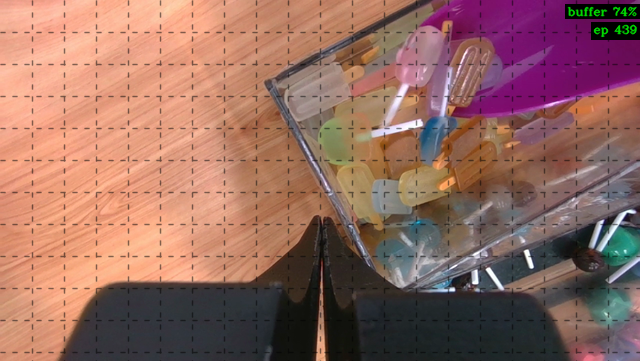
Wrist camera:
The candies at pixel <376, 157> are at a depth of 6 inches.
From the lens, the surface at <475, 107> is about 6 inches away.
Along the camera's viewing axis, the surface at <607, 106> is 7 inches out.
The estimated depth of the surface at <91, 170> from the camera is 6 inches.
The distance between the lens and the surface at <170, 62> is 5 inches.
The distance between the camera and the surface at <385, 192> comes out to 6 inches.
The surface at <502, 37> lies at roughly 5 inches from the camera.
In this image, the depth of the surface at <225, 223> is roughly 6 inches.
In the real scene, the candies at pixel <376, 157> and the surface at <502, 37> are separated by 3 inches, point to point.
